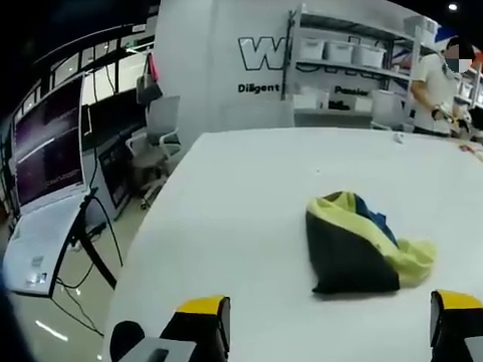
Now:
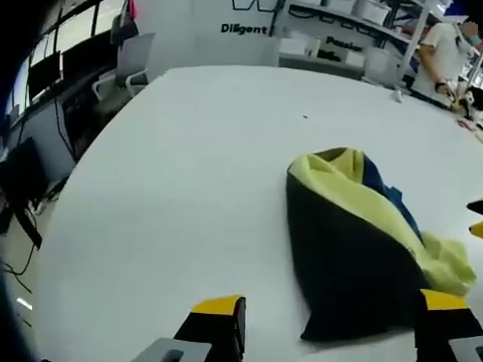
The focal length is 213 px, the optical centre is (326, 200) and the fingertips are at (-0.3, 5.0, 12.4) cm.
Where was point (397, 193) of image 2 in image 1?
[381, 216]
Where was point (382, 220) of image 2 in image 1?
[367, 234]
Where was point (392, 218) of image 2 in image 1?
[374, 232]
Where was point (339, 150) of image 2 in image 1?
[338, 193]
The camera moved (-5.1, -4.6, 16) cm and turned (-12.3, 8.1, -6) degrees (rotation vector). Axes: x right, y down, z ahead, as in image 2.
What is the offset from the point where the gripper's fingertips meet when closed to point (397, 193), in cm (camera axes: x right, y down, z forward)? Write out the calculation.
In image 1: (381, 216)
Lens distortion: small
Corrected for the turn = (381, 216) rotated by (12.3, -8.1, 6) degrees = (350, 174)
Disparity in x = 350 - 397 = -47 px
Pixels from centre = 350 - 326 = 24 px
Depth = (focal length * move right - pixels from centre * move ahead) / disparity = (213 * (-5.1) - 24 * 16) / (-47) = (-1086.3 - 384) / (-47) = -1470.3 / (-47) = 31.3 cm
Right of the camera ≈ 10.8 cm
Down from the camera ≈ -1.1 cm
From the fingertips = (right, down, depth) - fingertips = (10.8, -1.1, 31.3) - (-0.3, 5.0, 12.4) = (11.1, -6.1, 18.9) cm
Between the fingers? no
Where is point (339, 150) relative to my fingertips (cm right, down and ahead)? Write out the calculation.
In image 1: (338, 193)
Lens distortion: small
Corrected for the turn = (338, 193) rotated by (12.3, -8.1, 6) degrees = (311, 146)
Disparity in x = 311 - 339 = -28 px
Pixels from centre = 311 - 326 = -15 px
Depth = (focal length * move right - pixels from centre * move ahead) / disparity = (213 * (-5.1) - (-15) * 16) / (-28) = (-1086.3 - (-240)) / (-28) = -846.3 / (-28) = 30.2 cm
Right of the camera ≈ 2.0 cm
Down from the camera ≈ -7.2 cm
From the fingertips = (right, down, depth) - fingertips = (2.0, -7.2, 30.2) - (-0.3, 5.0, 12.4) = (2.3, -12.2, 17.8) cm
Between the fingers? no
